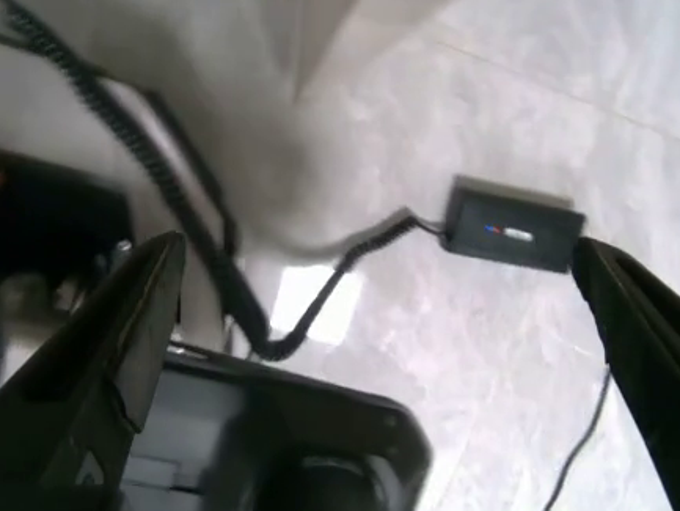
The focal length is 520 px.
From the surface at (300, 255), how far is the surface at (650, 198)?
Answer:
568 millimeters
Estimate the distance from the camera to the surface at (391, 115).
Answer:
746 millimeters
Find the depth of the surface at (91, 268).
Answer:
500 millimeters
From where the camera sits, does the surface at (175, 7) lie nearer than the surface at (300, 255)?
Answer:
yes
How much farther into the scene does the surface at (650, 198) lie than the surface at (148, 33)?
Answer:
149 millimeters
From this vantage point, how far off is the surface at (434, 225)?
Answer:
796 millimeters
